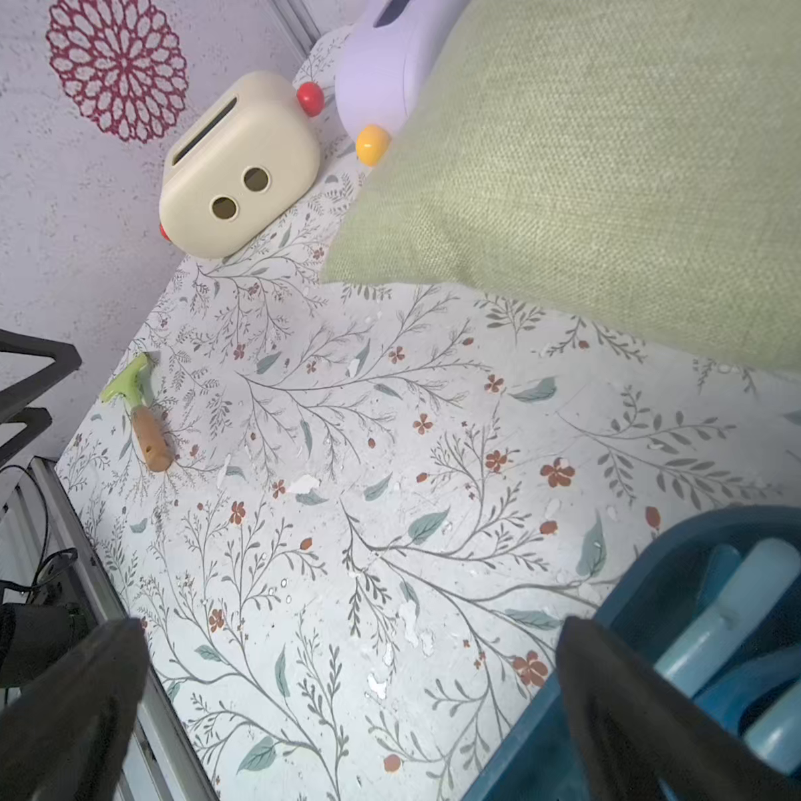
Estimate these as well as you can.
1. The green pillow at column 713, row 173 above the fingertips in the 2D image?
Yes.
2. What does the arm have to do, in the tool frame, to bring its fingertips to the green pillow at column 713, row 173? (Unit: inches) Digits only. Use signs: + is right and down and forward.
+5, -3, +4
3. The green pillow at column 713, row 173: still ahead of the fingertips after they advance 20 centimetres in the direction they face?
No.
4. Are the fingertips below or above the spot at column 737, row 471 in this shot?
Below.
